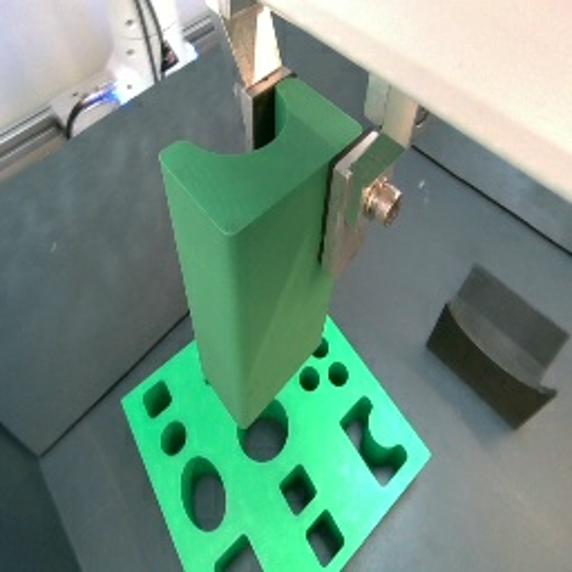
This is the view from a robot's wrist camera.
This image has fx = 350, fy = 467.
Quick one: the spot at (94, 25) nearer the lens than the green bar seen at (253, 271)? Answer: no
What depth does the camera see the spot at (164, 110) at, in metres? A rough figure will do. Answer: around 0.67 metres
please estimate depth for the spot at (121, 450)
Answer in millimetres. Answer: around 390 millimetres
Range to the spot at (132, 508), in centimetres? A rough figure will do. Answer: around 36 centimetres
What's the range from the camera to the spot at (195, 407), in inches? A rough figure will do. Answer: around 14 inches
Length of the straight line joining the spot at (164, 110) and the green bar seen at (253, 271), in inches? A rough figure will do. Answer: around 25 inches
